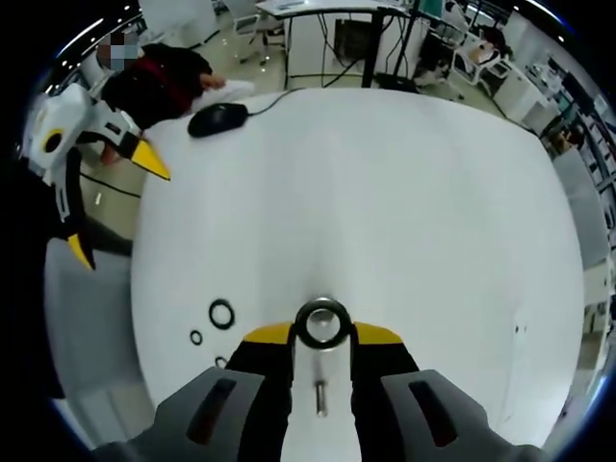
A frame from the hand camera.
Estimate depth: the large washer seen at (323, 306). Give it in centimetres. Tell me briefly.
From the viewpoint of this photo, the large washer seen at (323, 306) is 12.7 cm away.
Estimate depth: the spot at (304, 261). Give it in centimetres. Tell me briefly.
From the viewpoint of this photo, the spot at (304, 261) is 21.5 cm away.
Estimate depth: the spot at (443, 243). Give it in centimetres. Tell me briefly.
From the viewpoint of this photo, the spot at (443, 243) is 22.1 cm away.
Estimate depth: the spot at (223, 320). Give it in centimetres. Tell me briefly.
From the viewpoint of this photo, the spot at (223, 320) is 19.5 cm away.
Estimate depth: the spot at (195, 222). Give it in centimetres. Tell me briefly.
From the viewpoint of this photo, the spot at (195, 222) is 22.8 cm away.
